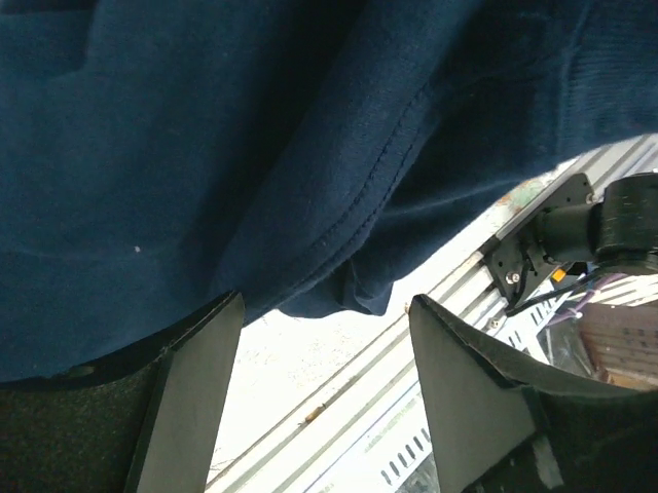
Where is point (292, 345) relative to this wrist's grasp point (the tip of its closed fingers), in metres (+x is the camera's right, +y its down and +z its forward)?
(-0.029, 0.060, 0.188)

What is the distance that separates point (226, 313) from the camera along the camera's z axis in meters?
0.129

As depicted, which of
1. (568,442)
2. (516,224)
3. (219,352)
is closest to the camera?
(568,442)

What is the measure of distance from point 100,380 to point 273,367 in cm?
27.2

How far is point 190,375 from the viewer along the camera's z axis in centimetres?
9.7

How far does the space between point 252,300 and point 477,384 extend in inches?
3.84

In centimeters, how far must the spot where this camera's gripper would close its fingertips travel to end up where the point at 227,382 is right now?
4.3

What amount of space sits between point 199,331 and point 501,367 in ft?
0.240

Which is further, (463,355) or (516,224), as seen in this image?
(516,224)

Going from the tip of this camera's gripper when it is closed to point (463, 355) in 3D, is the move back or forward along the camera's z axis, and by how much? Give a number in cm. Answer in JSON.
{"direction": "back", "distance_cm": 5.7}

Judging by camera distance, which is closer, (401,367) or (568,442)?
(568,442)

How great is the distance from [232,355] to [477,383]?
0.084m

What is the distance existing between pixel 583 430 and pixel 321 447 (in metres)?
0.332

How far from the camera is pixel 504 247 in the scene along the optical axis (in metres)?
0.433

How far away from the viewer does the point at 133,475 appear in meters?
0.073

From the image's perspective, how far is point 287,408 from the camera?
33.3cm

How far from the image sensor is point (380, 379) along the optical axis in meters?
0.373

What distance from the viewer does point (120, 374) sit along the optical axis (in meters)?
0.074

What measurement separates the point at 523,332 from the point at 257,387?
12.20 inches

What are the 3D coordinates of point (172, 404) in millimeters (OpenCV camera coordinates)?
(-35, 33, 86)

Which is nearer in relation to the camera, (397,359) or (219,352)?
(219,352)

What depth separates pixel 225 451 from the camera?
31.1cm

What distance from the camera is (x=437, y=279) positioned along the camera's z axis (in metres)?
0.406

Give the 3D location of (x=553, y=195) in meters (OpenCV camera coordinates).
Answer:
(0.268, -0.068, 0.478)

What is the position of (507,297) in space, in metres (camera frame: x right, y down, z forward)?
(0.193, 0.050, 0.437)

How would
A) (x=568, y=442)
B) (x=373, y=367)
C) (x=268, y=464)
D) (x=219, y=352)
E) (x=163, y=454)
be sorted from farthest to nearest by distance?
(x=373, y=367), (x=268, y=464), (x=219, y=352), (x=163, y=454), (x=568, y=442)

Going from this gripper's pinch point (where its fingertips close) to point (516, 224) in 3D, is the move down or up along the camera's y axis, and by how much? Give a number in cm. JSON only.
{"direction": "up", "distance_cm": 5.0}
